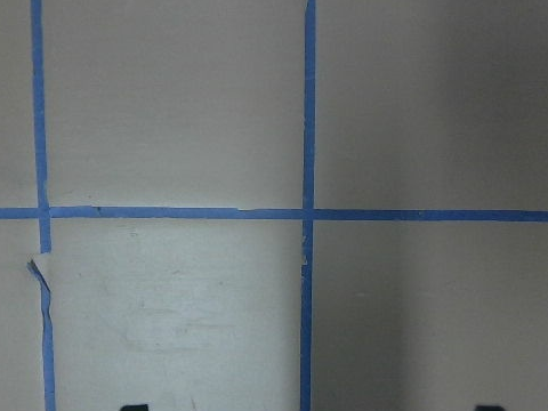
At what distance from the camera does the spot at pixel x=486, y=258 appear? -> It's 48.8 cm away.
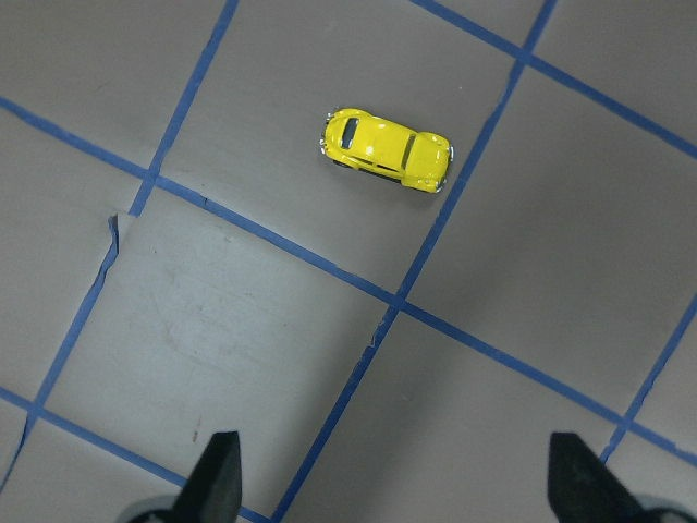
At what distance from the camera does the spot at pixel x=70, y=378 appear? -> It's 45.7 cm away.
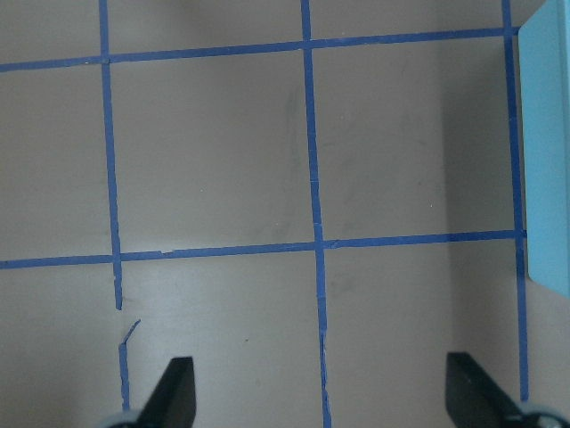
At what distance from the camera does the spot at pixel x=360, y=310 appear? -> It's 50.0 cm away.
